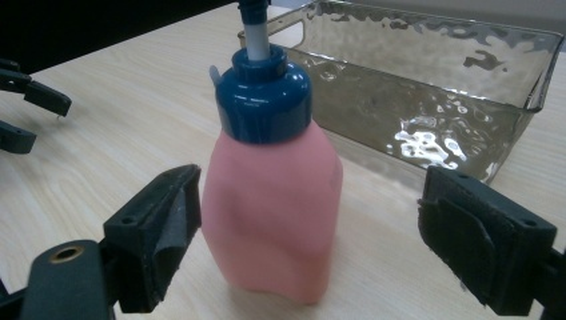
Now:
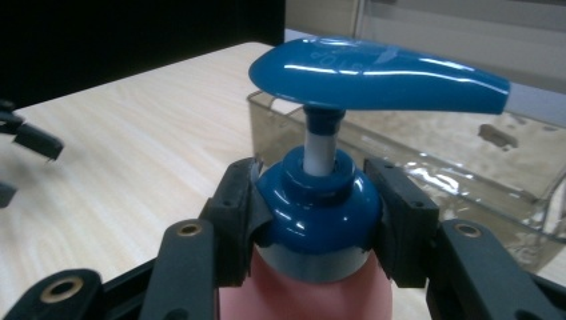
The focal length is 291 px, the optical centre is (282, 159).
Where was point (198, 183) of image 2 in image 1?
[199, 123]
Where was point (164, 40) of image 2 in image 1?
[152, 14]
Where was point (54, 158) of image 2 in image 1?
[63, 114]
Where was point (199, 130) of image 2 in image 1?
[195, 80]
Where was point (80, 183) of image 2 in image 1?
[89, 133]
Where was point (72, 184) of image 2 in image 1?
[82, 134]
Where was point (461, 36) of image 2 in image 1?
out of view
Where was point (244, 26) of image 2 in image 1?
out of view
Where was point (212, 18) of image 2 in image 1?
out of view
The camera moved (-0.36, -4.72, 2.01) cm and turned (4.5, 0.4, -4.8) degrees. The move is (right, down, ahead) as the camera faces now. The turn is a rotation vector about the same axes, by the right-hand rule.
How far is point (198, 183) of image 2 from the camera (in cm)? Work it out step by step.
Match in image 1: (199, 123)
Lens distortion: small
Without the rotation = (199, 123) rotated by (-4.5, -0.4, 4.8) degrees = (200, 139)
Parallax in y = 139 - 183 = -44 px
Pixels from centre = 139 - 159 = -20 px
Depth = (focal length * move down - pixels from centre * move ahead) / parallax = (291 * (-4.72) - (-20) * 2.01) / (-44) = (-1373.52 - (-40.2)) / (-44) = -1333.32 / (-44) = 30.3 cm
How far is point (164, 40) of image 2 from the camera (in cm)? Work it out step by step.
Match in image 1: (152, 14)
Lens distortion: small
Without the rotation = (152, 14) rotated by (-4.5, -0.4, 4.8) degrees = (166, 31)
Parallax in y = 31 - 40 = -9 px, too small to triangulate
Estimated depth: about 119.5 cm
